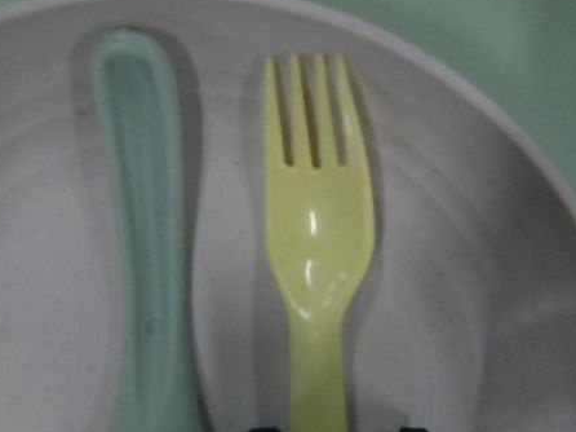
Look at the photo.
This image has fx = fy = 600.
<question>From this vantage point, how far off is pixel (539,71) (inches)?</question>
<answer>6 in</answer>
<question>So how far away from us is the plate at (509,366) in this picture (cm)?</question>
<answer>14 cm</answer>
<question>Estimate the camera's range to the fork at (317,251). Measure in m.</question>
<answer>0.14 m</answer>
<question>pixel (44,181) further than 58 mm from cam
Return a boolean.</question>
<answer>true</answer>
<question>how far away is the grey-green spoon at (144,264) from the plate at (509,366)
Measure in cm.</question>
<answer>9 cm</answer>
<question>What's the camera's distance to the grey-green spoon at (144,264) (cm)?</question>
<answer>14 cm</answer>
